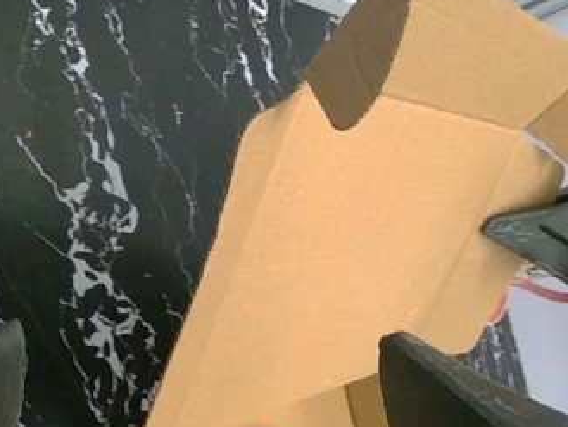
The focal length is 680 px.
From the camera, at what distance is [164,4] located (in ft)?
1.62

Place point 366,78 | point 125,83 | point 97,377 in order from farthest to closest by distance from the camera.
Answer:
point 125,83, point 97,377, point 366,78

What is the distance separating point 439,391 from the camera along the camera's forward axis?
0.364ft

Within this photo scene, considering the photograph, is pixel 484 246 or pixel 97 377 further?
pixel 484 246

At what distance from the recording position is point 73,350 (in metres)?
0.35

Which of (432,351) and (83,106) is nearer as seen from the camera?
(432,351)

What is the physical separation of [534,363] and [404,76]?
2.259 ft

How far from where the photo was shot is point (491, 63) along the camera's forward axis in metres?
0.33

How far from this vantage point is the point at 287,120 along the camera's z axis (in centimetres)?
25.7

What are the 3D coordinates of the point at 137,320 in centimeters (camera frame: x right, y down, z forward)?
(-8.8, 6.4, 39.4)

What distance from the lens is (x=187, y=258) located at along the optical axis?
44.2cm

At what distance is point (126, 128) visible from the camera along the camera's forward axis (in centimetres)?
43.1

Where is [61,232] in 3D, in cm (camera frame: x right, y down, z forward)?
(-12.5, 1.1, 36.9)

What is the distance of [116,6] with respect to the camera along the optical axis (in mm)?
454

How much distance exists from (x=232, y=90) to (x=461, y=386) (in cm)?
44.6

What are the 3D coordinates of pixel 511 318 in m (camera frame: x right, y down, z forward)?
(0.293, 0.138, 0.897)

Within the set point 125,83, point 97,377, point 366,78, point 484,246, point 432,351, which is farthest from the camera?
point 484,246

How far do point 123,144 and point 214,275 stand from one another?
0.19 meters

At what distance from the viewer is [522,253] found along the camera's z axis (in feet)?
1.58

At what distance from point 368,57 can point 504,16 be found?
0.09m

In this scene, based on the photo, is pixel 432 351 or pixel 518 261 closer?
pixel 432 351

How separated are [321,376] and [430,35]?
0.22 metres

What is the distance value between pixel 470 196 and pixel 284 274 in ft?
0.61
